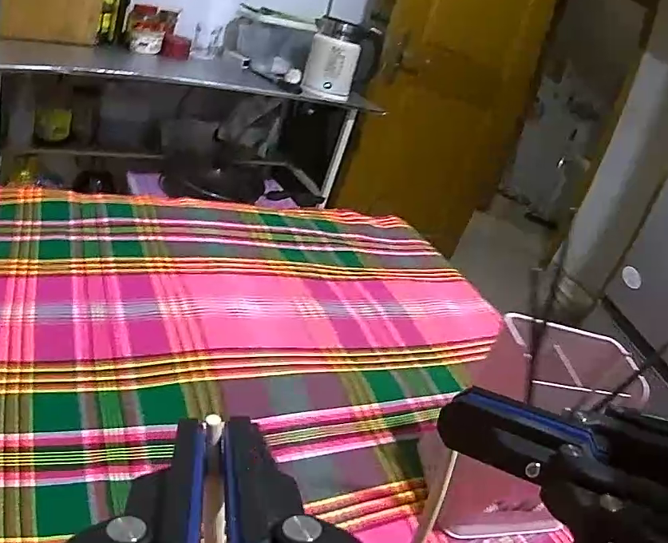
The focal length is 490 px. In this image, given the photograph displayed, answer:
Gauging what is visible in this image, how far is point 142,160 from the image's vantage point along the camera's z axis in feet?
4.775

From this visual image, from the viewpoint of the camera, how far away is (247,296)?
465 millimetres

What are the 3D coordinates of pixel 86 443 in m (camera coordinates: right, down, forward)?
(-0.156, 0.112, 0.275)

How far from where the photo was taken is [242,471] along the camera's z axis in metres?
0.095

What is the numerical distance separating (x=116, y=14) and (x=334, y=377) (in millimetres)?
1364

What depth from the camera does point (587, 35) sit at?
2973 mm

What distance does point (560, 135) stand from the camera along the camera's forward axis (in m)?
3.707

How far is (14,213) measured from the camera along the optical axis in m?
0.453

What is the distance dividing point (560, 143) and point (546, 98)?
47.6 centimetres

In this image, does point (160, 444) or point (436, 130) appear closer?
point (160, 444)

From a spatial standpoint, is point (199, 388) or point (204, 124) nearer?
point (199, 388)

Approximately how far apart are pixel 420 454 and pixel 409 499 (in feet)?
0.164

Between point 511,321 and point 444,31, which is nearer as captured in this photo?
point 511,321

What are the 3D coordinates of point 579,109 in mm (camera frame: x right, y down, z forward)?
(2149, -1346, 3640)

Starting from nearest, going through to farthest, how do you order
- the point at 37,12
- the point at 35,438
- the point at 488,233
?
the point at 35,438 → the point at 37,12 → the point at 488,233

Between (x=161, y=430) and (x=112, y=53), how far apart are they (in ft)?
4.098

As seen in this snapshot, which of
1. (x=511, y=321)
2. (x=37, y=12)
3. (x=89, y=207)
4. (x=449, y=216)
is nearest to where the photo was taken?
(x=511, y=321)

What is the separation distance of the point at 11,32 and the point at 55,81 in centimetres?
22.4

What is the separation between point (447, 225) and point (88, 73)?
164.5 cm

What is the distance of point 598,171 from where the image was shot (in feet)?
9.094

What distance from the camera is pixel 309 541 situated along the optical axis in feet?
0.246

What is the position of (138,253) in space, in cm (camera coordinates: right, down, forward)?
(-19.6, -2.0, 46.9)

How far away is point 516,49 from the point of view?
70.28 inches
